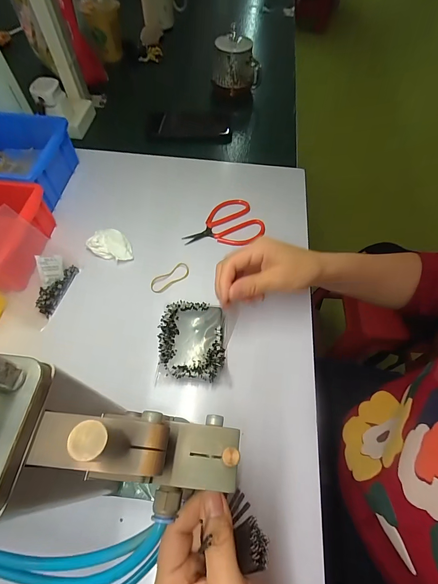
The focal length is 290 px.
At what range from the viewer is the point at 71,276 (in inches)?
14.96

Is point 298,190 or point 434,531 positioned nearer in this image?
point 434,531

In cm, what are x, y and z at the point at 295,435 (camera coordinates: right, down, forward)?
(7.9, 14.9, 28.3)

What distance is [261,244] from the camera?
0.30 meters

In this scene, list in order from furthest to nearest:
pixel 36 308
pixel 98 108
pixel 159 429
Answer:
1. pixel 98 108
2. pixel 36 308
3. pixel 159 429

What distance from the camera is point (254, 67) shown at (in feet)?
2.08

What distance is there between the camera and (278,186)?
1.767ft

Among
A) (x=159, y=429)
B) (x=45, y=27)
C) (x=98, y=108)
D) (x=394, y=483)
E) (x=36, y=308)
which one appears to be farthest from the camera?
(x=98, y=108)

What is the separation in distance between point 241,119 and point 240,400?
64.0 centimetres

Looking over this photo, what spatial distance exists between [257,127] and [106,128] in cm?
33.6

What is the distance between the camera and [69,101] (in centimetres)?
59.2

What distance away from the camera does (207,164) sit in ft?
1.71

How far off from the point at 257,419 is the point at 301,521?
3.76 inches

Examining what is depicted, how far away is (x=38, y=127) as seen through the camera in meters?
0.47

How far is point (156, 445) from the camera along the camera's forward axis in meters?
0.13

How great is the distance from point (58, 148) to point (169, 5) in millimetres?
636

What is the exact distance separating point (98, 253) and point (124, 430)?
31.5cm

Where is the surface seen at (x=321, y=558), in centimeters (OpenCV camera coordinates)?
(9.1, 23.6, 23.3)

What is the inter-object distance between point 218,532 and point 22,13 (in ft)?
3.08

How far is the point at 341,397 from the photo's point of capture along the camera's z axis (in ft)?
1.80

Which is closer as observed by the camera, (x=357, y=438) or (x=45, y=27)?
(x=357, y=438)

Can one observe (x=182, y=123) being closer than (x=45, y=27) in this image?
No

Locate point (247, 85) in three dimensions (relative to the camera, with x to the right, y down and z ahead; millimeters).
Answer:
(62, -431, 658)
